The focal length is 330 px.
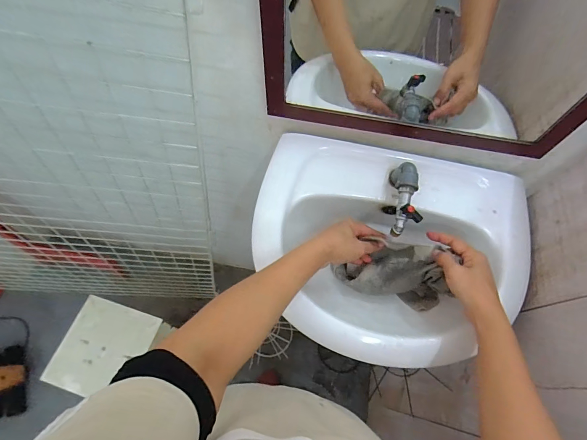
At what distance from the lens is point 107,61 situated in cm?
37.1

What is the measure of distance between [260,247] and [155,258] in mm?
595

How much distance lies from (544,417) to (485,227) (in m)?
0.28

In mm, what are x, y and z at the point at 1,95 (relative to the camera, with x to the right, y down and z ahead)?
(-374, -159, 416)

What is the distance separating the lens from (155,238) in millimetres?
839

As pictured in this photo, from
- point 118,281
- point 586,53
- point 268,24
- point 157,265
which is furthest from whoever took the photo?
point 118,281

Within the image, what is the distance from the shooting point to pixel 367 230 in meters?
0.53

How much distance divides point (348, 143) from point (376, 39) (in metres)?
0.43

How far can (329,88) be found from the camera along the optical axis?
0.70 m

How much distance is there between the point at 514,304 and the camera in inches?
19.52

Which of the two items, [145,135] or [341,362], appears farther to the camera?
[341,362]

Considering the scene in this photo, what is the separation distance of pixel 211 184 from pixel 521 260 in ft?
1.95

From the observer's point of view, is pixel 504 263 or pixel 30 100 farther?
pixel 504 263

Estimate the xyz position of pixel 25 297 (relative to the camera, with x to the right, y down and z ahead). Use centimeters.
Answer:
(-118.8, 34.4, 144.4)

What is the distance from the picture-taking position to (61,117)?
0.45 meters

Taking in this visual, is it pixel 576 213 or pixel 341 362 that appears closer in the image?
pixel 576 213

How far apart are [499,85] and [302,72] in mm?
434

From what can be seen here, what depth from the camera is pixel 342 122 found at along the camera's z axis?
0.52m

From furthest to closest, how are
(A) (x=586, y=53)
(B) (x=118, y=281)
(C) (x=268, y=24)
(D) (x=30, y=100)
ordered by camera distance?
(B) (x=118, y=281)
(A) (x=586, y=53)
(D) (x=30, y=100)
(C) (x=268, y=24)

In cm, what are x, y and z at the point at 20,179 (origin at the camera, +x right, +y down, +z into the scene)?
(-49.5, -7.4, 59.1)

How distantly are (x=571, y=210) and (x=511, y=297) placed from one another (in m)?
0.15

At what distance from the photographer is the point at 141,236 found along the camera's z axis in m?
0.84

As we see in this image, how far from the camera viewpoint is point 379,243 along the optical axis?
0.52m
